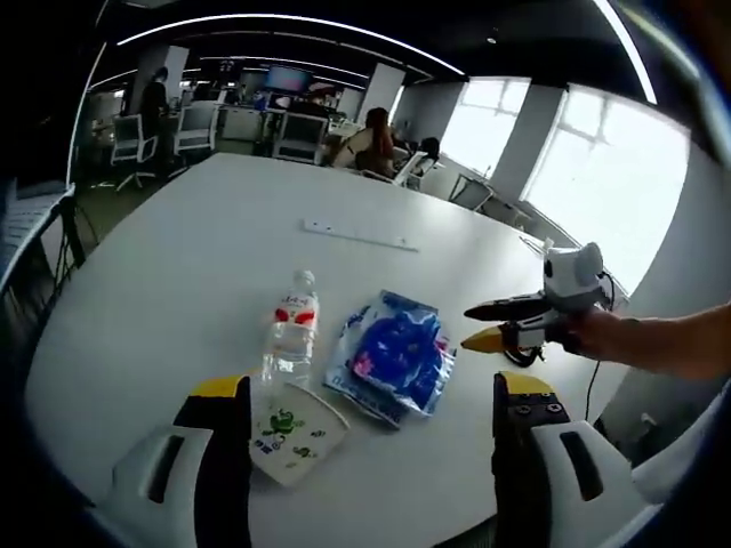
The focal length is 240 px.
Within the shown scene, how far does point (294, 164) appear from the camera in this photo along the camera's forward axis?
90.8 cm

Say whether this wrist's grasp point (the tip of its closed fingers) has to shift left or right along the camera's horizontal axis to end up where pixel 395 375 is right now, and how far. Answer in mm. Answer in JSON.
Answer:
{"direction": "right", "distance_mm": 30}

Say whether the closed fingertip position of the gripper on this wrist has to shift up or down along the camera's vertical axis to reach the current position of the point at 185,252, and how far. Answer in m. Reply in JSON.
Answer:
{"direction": "up", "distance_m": 0.084}

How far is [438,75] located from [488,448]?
618.8 cm

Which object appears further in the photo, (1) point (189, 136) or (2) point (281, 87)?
(2) point (281, 87)

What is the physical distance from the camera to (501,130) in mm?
2740

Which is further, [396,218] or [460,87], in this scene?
[460,87]

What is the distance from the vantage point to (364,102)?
476.1 centimetres

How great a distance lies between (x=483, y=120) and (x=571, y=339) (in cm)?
418.6

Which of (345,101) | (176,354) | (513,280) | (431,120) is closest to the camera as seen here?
(176,354)

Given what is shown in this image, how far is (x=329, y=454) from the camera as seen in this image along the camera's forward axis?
0.612ft

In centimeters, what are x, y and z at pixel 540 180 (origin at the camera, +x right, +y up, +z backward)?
(198.5, 107.1, -217.3)

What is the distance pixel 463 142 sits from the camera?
357.5 cm

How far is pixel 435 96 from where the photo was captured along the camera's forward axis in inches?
170.92

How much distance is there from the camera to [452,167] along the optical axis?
12.171 feet

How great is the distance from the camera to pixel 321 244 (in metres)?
0.48

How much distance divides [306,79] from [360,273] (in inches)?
129.27

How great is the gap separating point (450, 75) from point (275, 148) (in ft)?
13.73

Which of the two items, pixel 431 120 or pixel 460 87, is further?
pixel 431 120

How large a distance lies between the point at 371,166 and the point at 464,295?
6.069 feet

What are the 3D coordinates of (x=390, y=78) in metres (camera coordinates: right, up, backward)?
(0.439, 4.729, -4.463)

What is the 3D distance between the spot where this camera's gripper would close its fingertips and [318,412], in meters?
0.09

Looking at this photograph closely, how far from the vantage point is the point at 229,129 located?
382.6 cm

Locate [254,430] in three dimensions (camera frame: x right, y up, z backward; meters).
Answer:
(-0.099, -0.133, -0.151)

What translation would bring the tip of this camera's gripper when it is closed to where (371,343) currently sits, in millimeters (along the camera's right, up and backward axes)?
(2, -43, -183)

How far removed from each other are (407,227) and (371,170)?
1.59 metres

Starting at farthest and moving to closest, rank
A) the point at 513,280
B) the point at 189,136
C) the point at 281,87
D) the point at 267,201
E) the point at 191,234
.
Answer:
the point at 281,87
the point at 189,136
the point at 513,280
the point at 267,201
the point at 191,234
